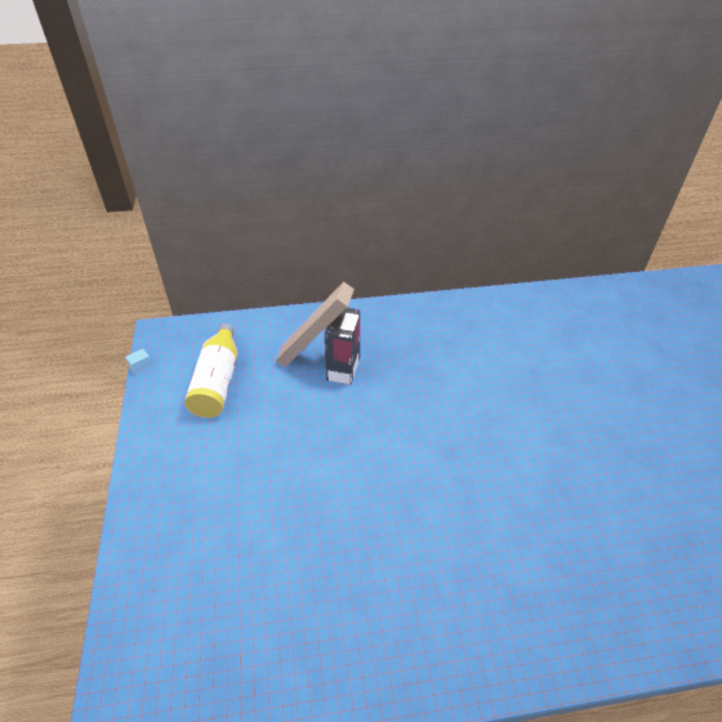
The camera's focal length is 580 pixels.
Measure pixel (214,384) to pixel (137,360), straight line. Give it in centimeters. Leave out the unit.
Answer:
18.3
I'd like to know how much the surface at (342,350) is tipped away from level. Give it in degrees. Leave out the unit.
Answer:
90
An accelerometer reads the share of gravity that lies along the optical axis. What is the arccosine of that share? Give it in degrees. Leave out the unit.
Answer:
44
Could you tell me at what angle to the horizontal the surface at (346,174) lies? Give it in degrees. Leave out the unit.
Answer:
90
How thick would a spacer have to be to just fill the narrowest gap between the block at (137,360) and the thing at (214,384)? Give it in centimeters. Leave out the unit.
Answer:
9.7
